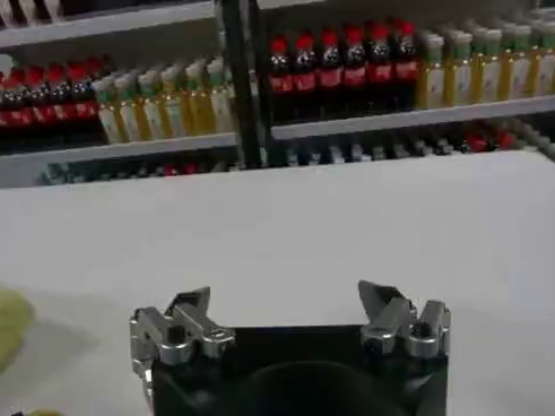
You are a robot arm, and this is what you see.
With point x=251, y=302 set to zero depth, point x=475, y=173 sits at seven inches.
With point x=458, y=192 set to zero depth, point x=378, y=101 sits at twenty-four inches.
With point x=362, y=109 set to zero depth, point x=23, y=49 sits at eleven inches.
